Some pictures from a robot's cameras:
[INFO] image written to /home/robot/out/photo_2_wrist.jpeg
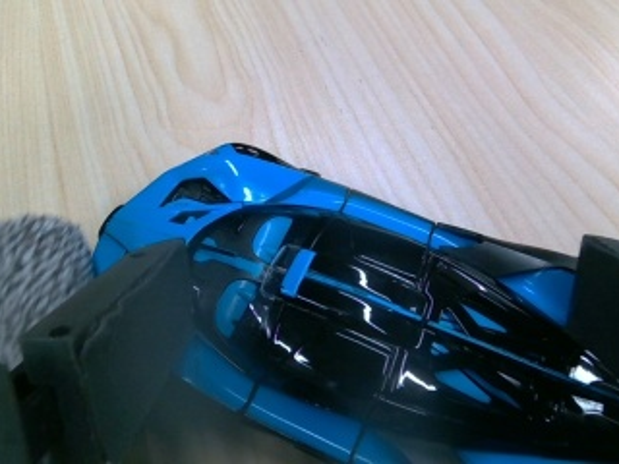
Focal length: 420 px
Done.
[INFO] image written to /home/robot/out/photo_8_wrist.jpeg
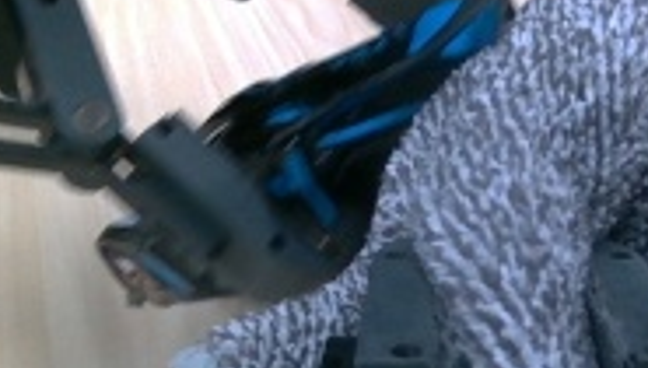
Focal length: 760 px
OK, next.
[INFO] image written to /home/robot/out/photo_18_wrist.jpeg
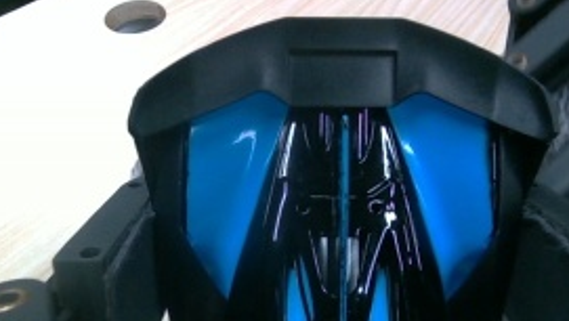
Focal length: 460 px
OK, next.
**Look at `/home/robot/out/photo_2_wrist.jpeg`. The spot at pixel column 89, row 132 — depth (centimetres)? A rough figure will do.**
16

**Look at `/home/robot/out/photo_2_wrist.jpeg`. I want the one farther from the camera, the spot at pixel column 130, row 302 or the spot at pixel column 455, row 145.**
spot at pixel column 455, row 145

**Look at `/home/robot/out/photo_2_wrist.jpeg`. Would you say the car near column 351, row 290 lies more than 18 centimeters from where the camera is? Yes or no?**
no

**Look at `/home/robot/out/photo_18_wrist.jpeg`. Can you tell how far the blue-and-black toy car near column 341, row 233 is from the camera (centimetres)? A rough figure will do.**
7

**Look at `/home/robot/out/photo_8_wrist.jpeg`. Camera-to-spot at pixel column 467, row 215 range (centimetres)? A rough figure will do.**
9

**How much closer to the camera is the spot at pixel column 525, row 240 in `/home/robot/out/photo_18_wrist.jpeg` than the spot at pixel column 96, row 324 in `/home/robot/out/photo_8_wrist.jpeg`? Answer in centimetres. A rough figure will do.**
20

